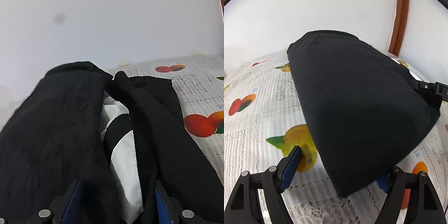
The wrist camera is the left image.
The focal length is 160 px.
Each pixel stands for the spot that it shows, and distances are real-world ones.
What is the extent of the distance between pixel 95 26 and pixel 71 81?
0.279 metres

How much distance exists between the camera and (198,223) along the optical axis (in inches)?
2.19

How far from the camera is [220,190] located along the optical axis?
102 mm

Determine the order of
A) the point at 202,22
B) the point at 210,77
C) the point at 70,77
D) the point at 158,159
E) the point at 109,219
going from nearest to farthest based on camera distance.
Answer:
the point at 109,219 → the point at 158,159 → the point at 70,77 → the point at 210,77 → the point at 202,22

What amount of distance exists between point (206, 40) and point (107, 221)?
21.81 inches

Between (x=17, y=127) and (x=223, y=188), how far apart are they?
0.257m

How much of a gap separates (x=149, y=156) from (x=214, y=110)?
0.156 meters

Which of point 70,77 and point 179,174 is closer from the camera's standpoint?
point 179,174

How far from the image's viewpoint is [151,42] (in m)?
0.458

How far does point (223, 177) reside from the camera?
126 millimetres

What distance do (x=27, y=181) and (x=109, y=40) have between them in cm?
44.3

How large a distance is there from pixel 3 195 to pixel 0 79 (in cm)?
57.2

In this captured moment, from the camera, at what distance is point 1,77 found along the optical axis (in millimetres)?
531

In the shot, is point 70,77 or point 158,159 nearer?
point 158,159

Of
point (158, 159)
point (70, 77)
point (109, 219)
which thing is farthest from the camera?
point (70, 77)

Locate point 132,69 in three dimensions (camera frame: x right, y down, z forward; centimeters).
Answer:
(5.8, -12.6, 45.3)

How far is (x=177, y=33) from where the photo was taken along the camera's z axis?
431 mm

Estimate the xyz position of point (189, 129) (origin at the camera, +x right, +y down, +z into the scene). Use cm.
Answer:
(10.4, 2.0, 19.8)

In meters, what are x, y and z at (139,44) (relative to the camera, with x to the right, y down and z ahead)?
(0.081, -0.214, 0.463)

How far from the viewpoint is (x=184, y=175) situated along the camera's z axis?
4.63 inches

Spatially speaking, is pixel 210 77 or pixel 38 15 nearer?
pixel 210 77

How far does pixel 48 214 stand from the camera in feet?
0.227

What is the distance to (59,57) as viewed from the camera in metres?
0.497
